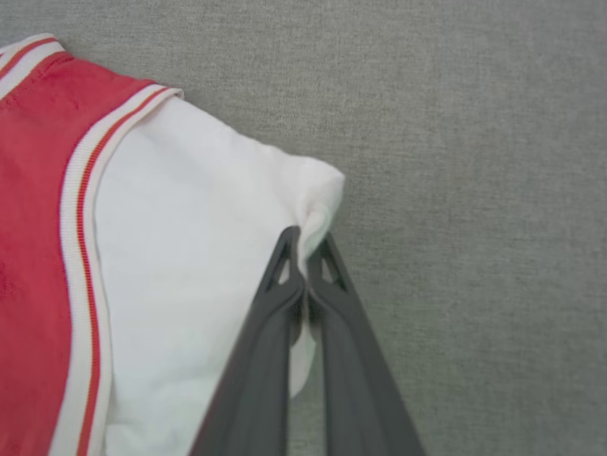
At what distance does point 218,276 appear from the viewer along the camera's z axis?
130 mm

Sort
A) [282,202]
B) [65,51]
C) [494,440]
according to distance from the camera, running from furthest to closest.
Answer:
[65,51] > [494,440] > [282,202]

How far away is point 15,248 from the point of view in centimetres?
15.1

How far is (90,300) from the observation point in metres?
0.14

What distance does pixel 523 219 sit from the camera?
6.11 inches

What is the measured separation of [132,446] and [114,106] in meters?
0.14

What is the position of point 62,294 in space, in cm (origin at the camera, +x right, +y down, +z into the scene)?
(-9.9, 2.7, 14.5)

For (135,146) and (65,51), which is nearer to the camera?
(135,146)

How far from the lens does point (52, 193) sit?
0.15 metres

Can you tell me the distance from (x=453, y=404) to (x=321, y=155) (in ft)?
0.39

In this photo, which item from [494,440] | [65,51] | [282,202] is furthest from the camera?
[65,51]

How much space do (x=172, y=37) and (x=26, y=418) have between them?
7.21 inches

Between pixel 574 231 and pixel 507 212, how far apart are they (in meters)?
0.03

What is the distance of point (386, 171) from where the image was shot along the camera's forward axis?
0.16m

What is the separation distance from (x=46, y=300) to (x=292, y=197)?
0.11 m

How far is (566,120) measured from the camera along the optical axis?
6.39 inches

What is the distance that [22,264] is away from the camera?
0.15 metres

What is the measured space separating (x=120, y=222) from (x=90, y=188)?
0.81 inches

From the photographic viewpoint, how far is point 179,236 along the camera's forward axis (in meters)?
0.14

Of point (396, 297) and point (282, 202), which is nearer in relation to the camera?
point (282, 202)

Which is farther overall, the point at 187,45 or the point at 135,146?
the point at 187,45

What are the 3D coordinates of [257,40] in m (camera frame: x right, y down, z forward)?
(-0.023, -0.094, 0.175)

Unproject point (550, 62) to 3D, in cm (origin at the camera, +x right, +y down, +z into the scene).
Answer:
(11.9, -7.9, 16.8)
